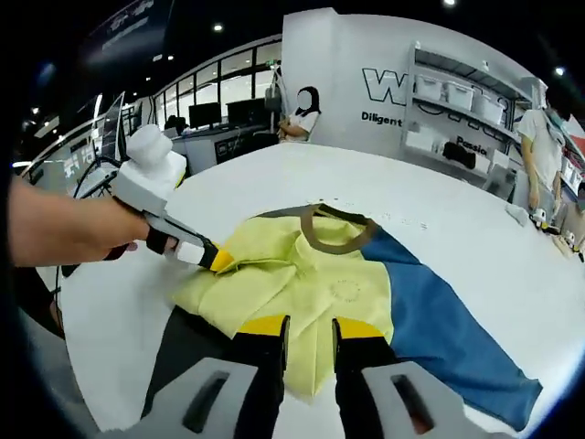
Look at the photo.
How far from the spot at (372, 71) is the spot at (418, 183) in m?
2.17 metres
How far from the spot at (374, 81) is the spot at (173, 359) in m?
2.74 metres
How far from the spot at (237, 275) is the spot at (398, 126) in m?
2.52 metres
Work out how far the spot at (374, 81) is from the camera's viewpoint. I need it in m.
1.77 metres
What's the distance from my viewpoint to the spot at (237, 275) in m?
0.21 metres
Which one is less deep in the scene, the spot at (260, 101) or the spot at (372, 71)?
the spot at (372, 71)
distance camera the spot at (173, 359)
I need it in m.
0.13 metres
